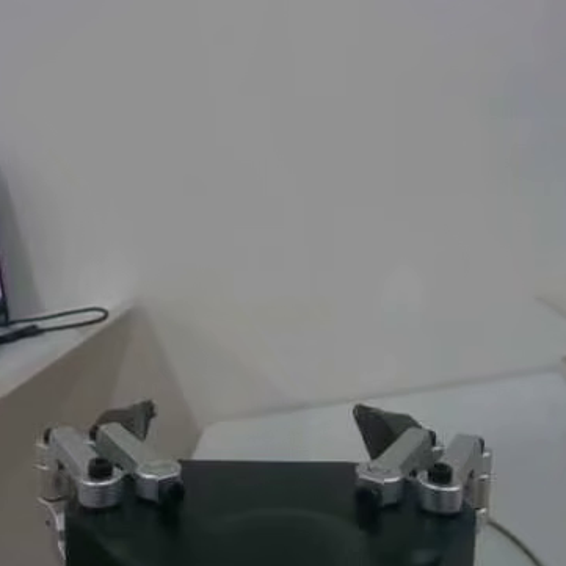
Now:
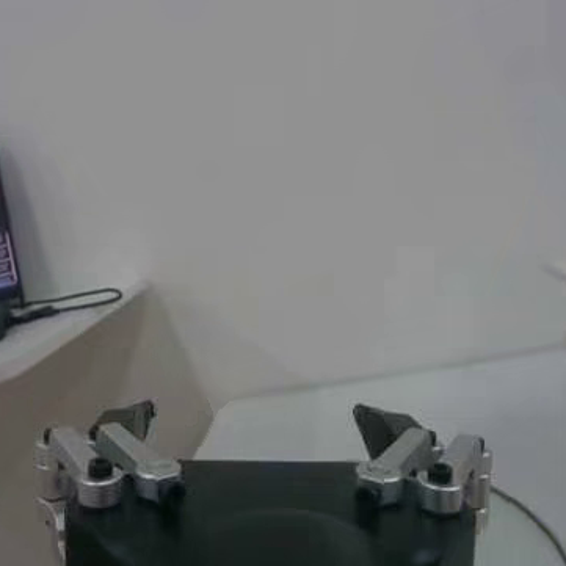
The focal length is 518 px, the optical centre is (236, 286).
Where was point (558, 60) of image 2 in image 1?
[544, 86]
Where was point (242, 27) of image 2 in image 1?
[232, 48]
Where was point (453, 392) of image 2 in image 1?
[442, 415]
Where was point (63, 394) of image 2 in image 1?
[47, 414]
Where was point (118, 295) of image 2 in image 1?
[104, 314]
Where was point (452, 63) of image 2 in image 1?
[440, 87]
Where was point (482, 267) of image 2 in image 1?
[470, 289]
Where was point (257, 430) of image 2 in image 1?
[245, 453]
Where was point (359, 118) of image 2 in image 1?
[349, 140]
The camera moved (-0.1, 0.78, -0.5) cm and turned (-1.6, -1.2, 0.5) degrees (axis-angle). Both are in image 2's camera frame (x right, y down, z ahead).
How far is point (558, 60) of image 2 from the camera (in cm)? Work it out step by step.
Match in image 1: (544, 86)
Lens distortion: small
With the camera's turn undone = (544, 86) rotated by (1.6, 1.2, -0.5) degrees = (561, 64)
Shift in y = 64 − 60 = 4 px, too small to triangulate
Depth by eye ≈ 59.5 cm
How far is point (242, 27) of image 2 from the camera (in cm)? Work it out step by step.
Match in image 1: (232, 48)
Lens distortion: small
With the camera's turn undone = (232, 48) rotated by (1.6, 1.2, -0.5) degrees = (241, 30)
Shift in y = 30 − 27 = 3 px, too small to triangulate
Depth by eye ≈ 65.7 cm
